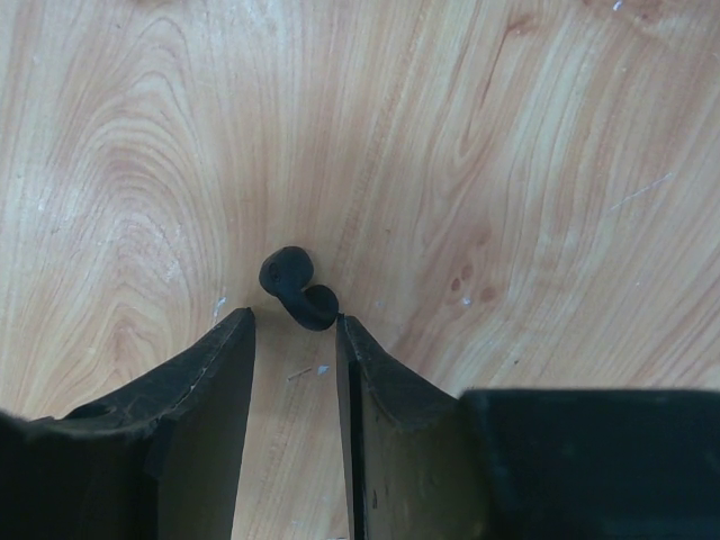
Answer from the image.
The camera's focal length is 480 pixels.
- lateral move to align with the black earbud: 0.6 centimetres to the right
